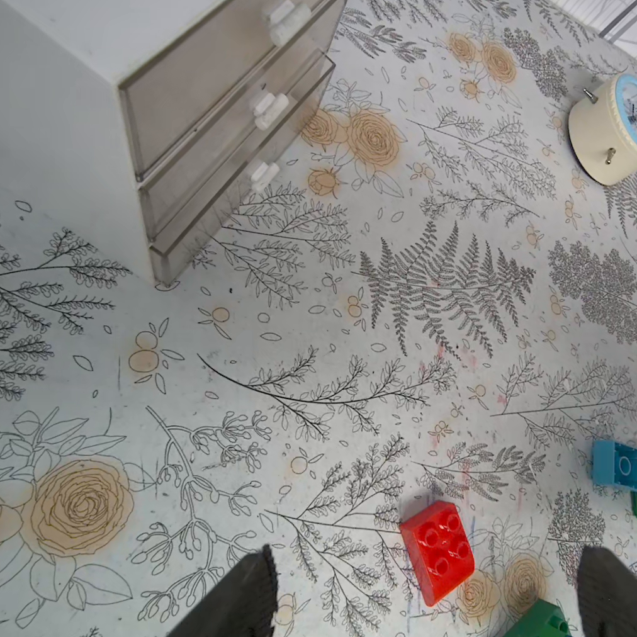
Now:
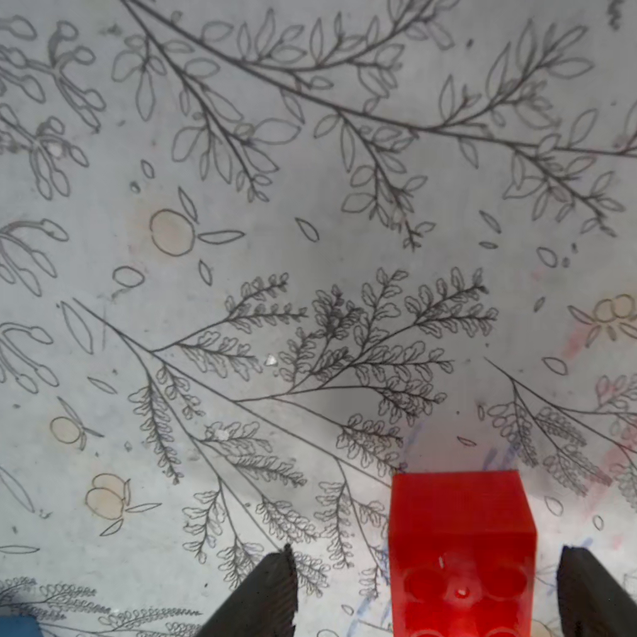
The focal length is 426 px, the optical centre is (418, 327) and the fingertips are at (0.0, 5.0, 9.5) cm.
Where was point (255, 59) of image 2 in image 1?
[317, 399]
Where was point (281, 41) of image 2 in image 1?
[323, 391]
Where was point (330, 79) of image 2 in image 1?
[339, 396]
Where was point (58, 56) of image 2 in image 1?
[255, 421]
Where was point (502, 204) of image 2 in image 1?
[397, 410]
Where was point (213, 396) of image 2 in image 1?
[324, 526]
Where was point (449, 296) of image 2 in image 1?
[393, 445]
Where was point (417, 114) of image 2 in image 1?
[365, 396]
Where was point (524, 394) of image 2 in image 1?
[428, 468]
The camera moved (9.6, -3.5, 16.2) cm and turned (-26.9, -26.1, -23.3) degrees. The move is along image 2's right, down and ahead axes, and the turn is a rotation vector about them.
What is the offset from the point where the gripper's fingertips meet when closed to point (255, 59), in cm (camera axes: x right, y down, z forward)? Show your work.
Match in image 1: (317, 399)
Lens distortion: small
Without the rotation = (317, 399) rotated by (26.9, 26.1, 23.3) degrees = (535, 189)
Disparity in x = 535 - 255 = 280 px
Pixels from centre = 535 - 418 = 117 px
Depth = (focal length * move right - pixels from centre * move ahead) / disparity = (426 * 9.6 - 117 * 16.2) / 280 = (4089.6 - 1895.4) / 280 = 2194.2 / 280 = 7.8 cm
Right of the camera ~ -3.0 cm
Down from the camera ~ -4.6 cm
From the fingertips = (right, down, depth) - fingertips = (-3.0, -4.6, 7.8) - (0.0, 5.0, 9.5) = (-3.0, -9.6, -1.7) cm
If I closed now, would that point be between the fingertips? no
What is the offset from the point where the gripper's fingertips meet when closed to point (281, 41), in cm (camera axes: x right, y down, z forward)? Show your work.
Match in image 1: (323, 391)
Lens distortion: small
Without the rotation = (323, 391) rotated by (26.9, 26.1, 23.3) degrees = (544, 184)
Disparity in x = 544 - 281 = 263 px
Pixels from centre = 544 - 418 = 126 px
Depth = (focal length * move right - pixels from centre * move ahead) / disparity = (426 * 9.6 - 126 * 16.2) / 263 = (4089.6 - 2041.2) / 263 = 2048.4 / 263 = 7.8 cm
Right of the camera ~ -2.5 cm
Down from the camera ~ -4.9 cm
From the fingertips = (right, down, depth) - fingertips = (-2.5, -4.9, 7.8) - (0.0, 5.0, 9.5) = (-2.5, -9.9, -1.7) cm
If I closed now, would that point be between the fingertips? no
